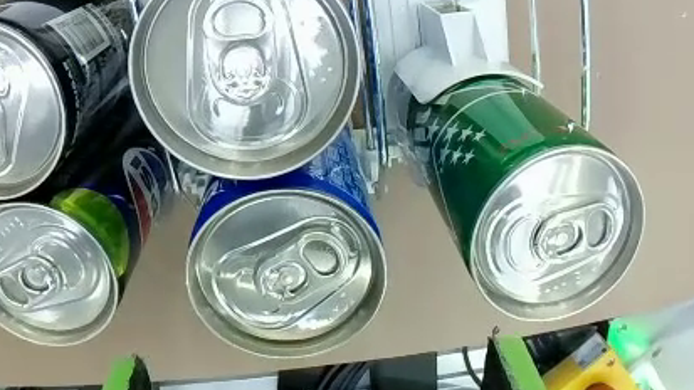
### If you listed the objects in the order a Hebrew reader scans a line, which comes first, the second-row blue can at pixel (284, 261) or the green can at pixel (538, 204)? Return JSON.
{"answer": "the green can"}

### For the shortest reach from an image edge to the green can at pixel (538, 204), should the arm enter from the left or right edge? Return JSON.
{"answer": "right"}

